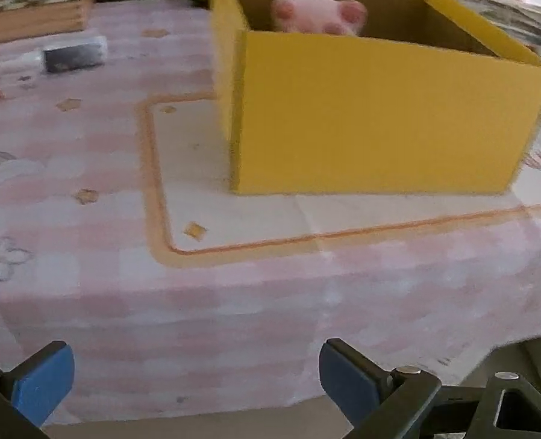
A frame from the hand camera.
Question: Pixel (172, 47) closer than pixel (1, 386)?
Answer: nope

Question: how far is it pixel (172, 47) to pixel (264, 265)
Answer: approx. 341 mm

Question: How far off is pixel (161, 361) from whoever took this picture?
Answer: approx. 287 mm

